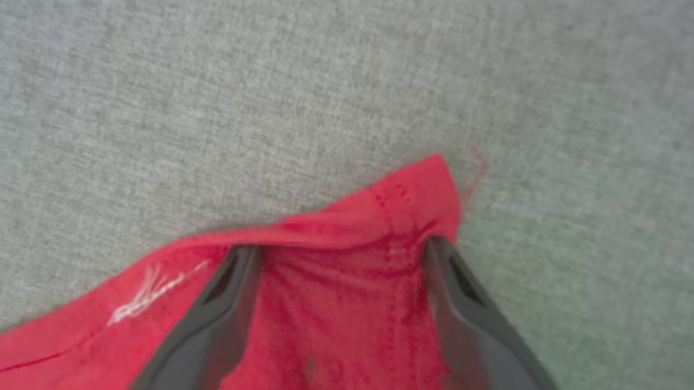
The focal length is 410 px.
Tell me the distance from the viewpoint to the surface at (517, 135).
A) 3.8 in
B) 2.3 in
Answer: A
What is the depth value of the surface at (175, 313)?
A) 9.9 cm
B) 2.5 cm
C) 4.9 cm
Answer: A
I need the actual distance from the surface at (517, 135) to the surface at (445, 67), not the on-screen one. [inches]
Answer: 0.9 in
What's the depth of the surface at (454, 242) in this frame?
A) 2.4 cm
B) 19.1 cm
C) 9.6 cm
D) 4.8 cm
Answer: C
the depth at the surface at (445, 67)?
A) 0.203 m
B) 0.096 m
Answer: B
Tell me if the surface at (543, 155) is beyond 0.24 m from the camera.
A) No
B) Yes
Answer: A
